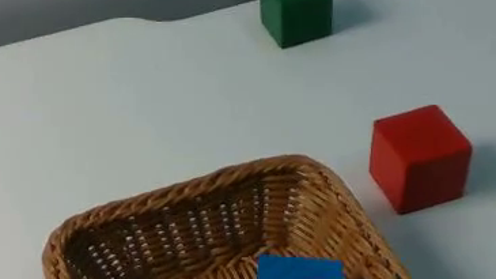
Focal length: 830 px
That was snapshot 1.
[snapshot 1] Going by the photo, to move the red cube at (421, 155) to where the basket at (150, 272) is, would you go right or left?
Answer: left
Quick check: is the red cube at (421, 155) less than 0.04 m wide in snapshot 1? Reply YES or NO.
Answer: NO
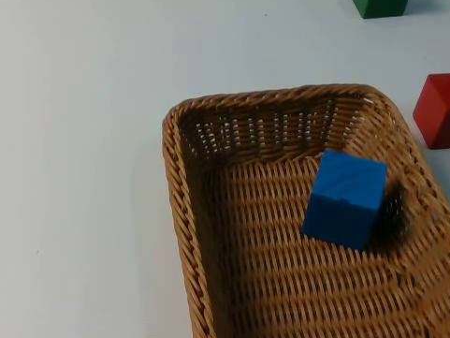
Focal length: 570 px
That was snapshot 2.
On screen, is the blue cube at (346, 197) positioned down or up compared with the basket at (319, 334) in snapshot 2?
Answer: up
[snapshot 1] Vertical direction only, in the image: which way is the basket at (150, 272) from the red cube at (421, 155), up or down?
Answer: down
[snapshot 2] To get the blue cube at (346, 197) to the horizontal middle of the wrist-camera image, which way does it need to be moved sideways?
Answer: left
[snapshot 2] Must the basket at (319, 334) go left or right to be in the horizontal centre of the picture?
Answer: left
